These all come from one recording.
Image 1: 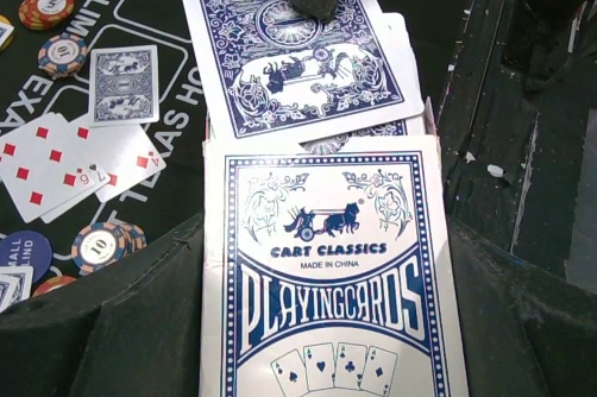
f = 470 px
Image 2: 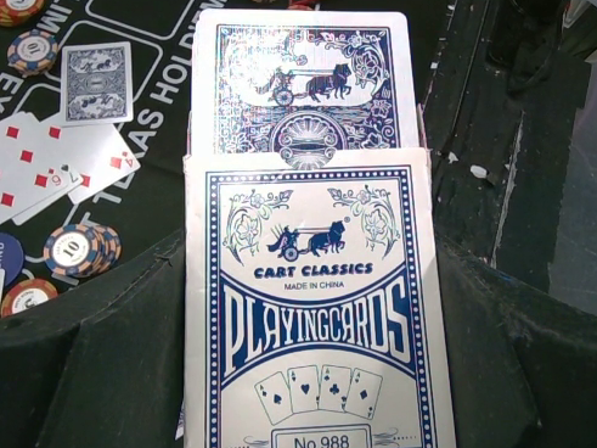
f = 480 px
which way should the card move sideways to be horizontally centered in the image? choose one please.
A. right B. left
A.
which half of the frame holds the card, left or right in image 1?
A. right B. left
B.
